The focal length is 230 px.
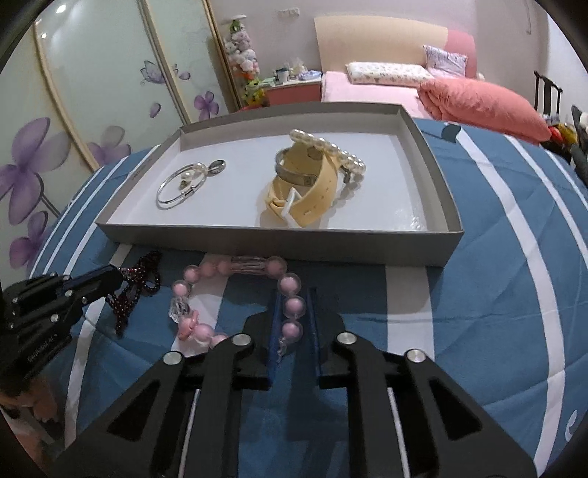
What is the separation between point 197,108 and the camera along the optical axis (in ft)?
4.593

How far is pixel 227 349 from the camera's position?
7.1 cm

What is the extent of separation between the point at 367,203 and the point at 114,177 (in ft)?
1.547

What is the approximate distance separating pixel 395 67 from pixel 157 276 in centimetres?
198.9

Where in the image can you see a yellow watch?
(305, 191)

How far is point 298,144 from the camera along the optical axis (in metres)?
0.176

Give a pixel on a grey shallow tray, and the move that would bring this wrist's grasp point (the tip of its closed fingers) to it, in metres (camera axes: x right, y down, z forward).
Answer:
[279, 243], offset (-0.009, -0.034, 0.002)

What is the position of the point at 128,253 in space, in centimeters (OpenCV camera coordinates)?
(-17.0, 1.6, 18.9)

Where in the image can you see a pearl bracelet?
[331,147]

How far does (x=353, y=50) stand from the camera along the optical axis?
1379mm

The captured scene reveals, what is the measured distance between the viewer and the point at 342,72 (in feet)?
4.979

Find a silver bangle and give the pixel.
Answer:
(176, 191)

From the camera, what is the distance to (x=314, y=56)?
1.530m

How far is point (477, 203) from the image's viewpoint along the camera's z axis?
0.152 meters

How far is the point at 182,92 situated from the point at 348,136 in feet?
5.069

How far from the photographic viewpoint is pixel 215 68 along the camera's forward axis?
1.512 meters

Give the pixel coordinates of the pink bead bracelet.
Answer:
[235,294]

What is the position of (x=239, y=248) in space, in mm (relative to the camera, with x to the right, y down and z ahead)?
(-36, 6, 146)

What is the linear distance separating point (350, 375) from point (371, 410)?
0.76 inches

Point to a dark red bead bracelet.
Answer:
(136, 291)

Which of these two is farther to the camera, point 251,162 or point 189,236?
point 251,162

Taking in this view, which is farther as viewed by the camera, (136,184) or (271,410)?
(136,184)
